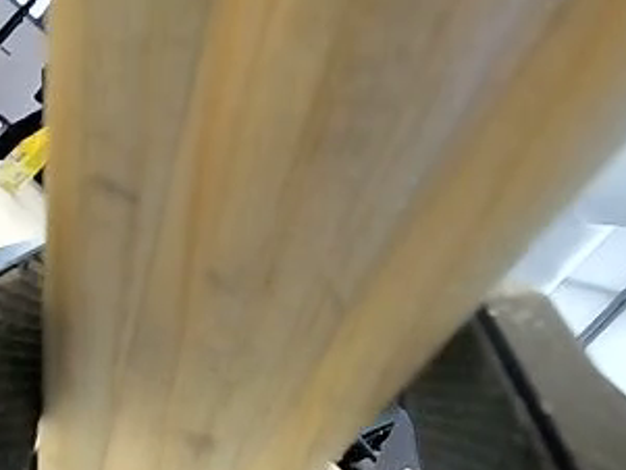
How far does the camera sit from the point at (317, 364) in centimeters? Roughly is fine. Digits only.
7

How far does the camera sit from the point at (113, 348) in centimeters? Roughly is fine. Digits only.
7

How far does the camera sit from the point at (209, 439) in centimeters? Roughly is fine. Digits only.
8

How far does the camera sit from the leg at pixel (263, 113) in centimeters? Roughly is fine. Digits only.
5

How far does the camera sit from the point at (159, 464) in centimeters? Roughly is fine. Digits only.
8

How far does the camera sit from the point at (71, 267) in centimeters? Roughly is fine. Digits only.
6

